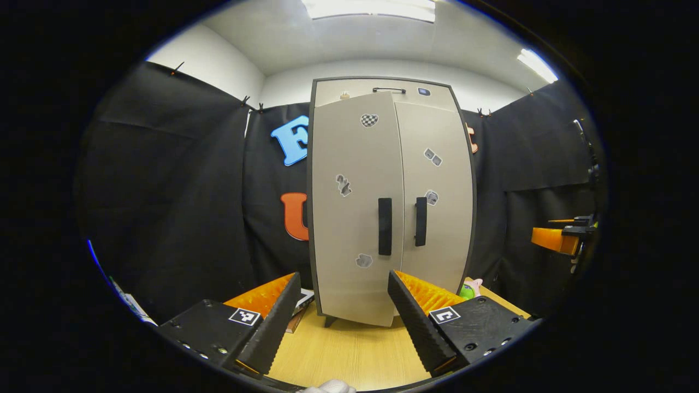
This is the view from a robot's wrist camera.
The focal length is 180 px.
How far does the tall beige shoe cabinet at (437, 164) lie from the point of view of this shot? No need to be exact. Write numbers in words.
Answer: forty-five centimetres
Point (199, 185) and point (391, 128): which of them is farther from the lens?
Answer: point (199, 185)
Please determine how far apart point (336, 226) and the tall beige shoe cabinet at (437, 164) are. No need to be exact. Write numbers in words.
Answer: thirty-five centimetres
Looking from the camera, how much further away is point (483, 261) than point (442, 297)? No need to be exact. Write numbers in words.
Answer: seventy-eight centimetres
